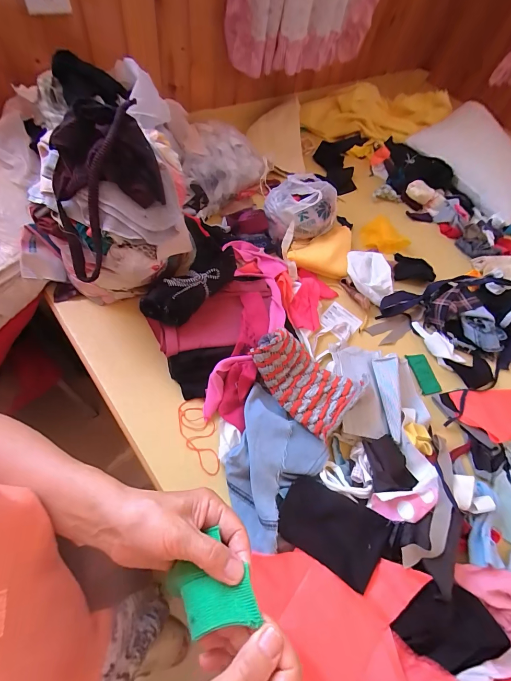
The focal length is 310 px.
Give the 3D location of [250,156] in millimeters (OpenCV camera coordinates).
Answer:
(-18, -627, 1062)

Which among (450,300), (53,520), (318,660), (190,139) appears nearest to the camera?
(53,520)

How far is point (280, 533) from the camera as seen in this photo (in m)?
0.53

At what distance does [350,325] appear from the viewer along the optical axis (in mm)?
789

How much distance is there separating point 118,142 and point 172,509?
57.0 centimetres

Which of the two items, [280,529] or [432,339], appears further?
[432,339]

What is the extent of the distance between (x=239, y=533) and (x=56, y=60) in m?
1.10

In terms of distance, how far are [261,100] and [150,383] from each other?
5.159ft

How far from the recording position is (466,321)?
2.568 feet

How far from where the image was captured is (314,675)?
438 mm

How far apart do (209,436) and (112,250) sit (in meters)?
0.40

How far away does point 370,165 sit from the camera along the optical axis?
1.25 metres

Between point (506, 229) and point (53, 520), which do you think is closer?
point (53, 520)

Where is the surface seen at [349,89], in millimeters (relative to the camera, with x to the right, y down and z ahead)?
(393, -1050, 1302)

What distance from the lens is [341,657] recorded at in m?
0.45

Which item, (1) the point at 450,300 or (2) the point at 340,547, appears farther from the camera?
(1) the point at 450,300

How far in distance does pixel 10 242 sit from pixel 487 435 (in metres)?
1.08

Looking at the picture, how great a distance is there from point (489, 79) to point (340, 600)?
6.386 feet

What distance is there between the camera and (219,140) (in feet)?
3.77

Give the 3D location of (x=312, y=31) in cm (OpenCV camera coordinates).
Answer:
(17.3, -93.9, 94.7)

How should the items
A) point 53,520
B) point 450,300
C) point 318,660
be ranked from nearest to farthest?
point 53,520 → point 318,660 → point 450,300

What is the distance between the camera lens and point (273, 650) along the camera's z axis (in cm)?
19.6

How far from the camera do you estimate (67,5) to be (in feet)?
2.61
